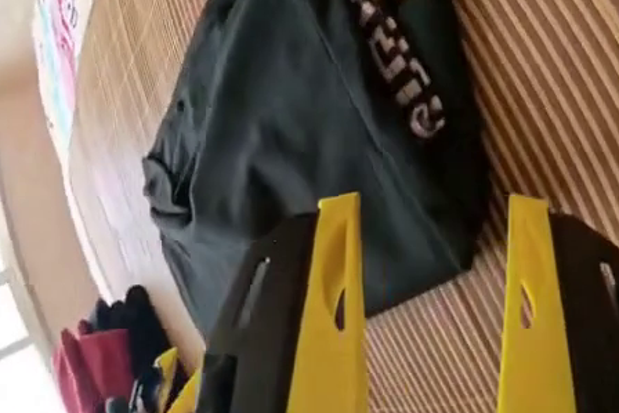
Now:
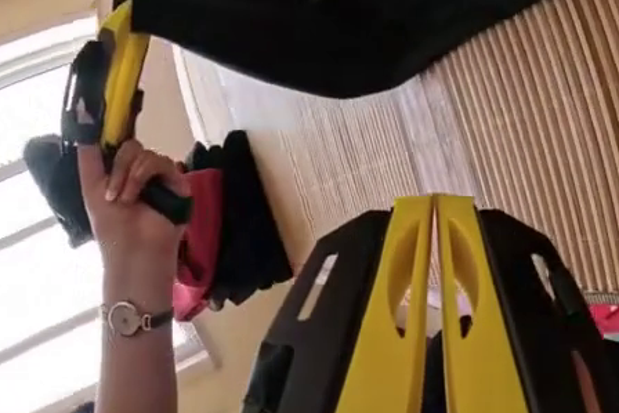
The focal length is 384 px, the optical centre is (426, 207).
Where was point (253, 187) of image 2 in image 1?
[159, 345]
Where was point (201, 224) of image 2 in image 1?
[109, 380]
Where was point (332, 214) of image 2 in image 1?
hidden
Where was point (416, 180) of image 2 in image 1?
hidden
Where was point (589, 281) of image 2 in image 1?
out of view
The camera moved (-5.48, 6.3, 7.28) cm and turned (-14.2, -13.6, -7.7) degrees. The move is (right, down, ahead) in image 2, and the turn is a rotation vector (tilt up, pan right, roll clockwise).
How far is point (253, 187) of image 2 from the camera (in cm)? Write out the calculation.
Same point in image 1: (159, 345)
Lens distortion: too large to triangulate
Depth ≈ 72.2 cm
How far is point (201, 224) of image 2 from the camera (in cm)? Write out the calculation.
Same point in image 1: (109, 380)
Lens distortion: too large to triangulate
Depth ≈ 63.6 cm
